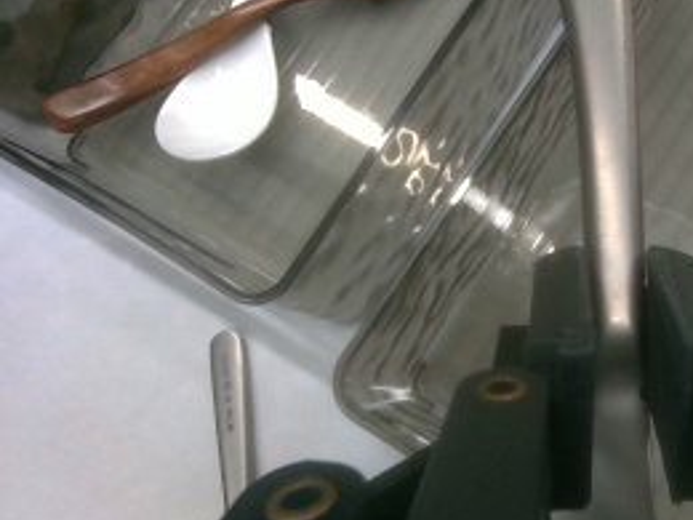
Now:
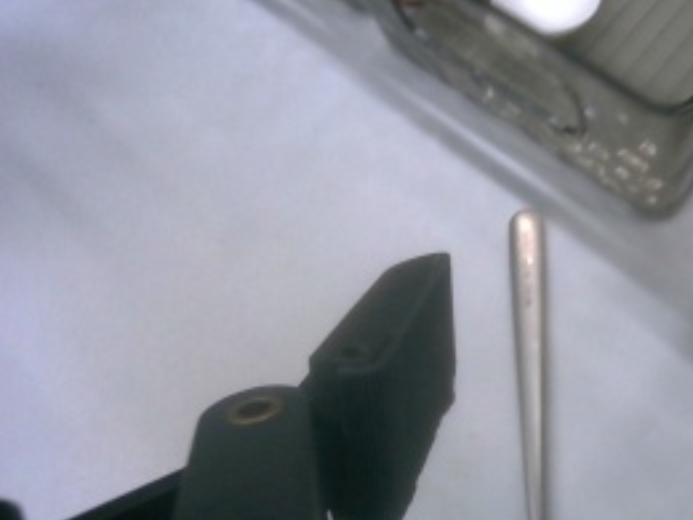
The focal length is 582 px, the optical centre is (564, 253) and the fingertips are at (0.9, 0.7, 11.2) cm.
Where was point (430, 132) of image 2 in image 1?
[122, 254]
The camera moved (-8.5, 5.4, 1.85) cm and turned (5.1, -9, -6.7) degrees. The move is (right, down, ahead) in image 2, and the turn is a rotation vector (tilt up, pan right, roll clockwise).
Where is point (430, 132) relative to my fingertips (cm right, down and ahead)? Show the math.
Same point in image 1: (122, 254)
Lens distortion: small
Corrected for the turn = (122, 254) rotated by (-5.1, 9, 6.7) degrees = (251, 262)
Parallax in x = 251 − 430 = -179 px
Pixels from centre = 251 − 564 = -313 px
Depth = (focal length × move right − pixels from centre × move ahead) / parallax = (582 × (-8.5) − (-313) × 1.85) / (-179) = (-4947 − (-579.05)) / (-179) = -4367.95 / (-179) = 24.4 cm
Right of the camera = (x − centre x) × depth / focal length = (430 − 564) × 24.4 / 582 = -5.6 cm
Down from the camera = (y − centre y) × depth / focal length = (132 − 253) × 24.4 / 582 = -5.1 cm
Offset = (right, down, depth) − fingertips = (-5.6, -5.1, 24.4) − (0.9, 0.7, 11.2) = (-6.5, -5.8, 13.2) cm
Between the fingers? no
